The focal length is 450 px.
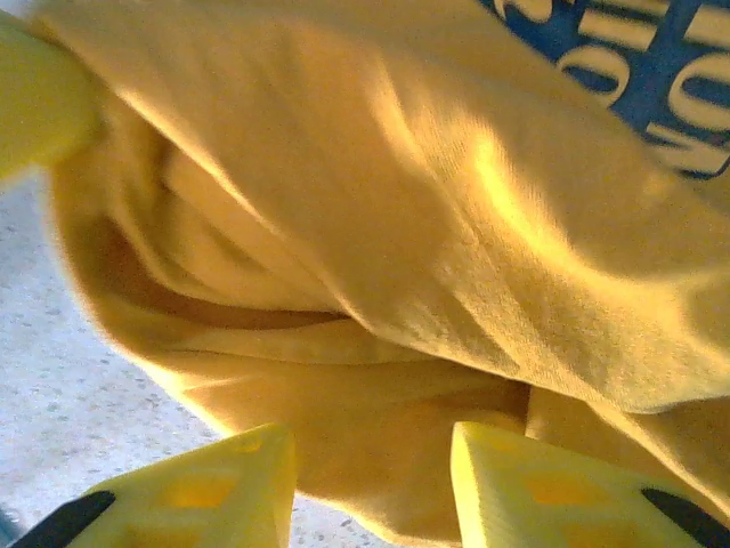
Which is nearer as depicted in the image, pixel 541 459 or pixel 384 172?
pixel 541 459

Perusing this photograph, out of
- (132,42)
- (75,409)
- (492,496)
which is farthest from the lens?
(75,409)

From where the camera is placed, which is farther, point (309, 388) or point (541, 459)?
point (309, 388)

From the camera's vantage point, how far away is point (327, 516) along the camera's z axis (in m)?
0.188

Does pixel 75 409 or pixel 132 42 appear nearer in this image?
pixel 132 42

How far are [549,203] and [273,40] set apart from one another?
0.066 meters

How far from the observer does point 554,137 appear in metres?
0.090

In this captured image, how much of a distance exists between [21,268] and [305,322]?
0.795ft

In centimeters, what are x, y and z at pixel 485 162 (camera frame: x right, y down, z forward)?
(2.5, -2.4, 9.2)

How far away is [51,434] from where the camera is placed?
24.7 centimetres

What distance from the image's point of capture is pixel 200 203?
10.8 cm

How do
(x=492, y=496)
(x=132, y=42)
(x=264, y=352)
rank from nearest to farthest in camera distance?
1. (x=492, y=496)
2. (x=132, y=42)
3. (x=264, y=352)

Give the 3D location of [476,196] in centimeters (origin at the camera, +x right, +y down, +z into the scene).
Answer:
(2.4, -1.8, 9.8)

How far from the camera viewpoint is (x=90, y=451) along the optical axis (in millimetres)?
236

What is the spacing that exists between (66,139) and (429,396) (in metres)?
0.113

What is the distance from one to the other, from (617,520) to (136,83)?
11.0 centimetres

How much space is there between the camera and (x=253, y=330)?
0.118 m

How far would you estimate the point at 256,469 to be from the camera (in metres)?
0.070

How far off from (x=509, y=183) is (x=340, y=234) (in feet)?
0.128

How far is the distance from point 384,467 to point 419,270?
6.4 centimetres

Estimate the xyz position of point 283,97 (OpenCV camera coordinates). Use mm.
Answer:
(-18, -39, 95)

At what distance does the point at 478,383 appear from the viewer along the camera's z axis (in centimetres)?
13.8

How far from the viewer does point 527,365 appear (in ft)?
0.361
